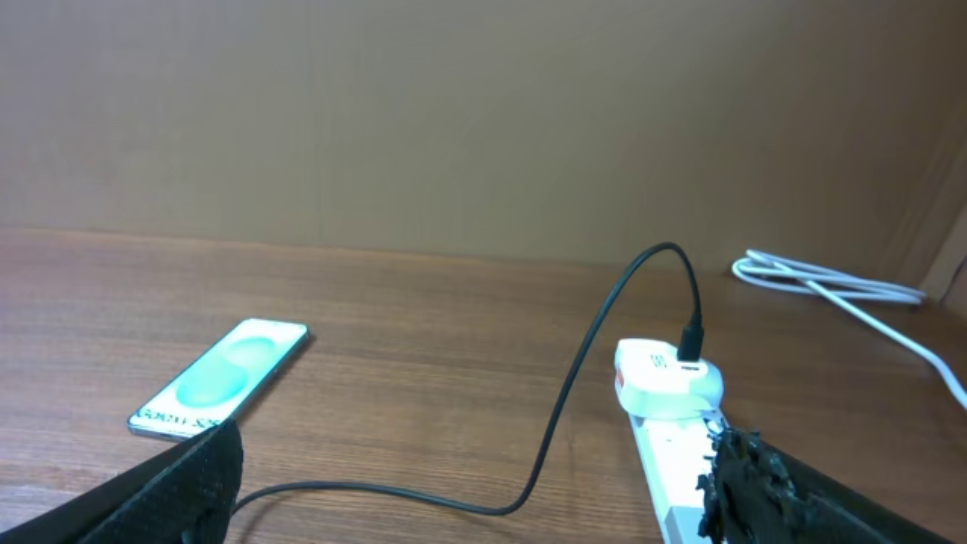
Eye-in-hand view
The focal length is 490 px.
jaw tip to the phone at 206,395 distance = 0.34m
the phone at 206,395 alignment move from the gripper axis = 0.20m to the left; 0.16m down
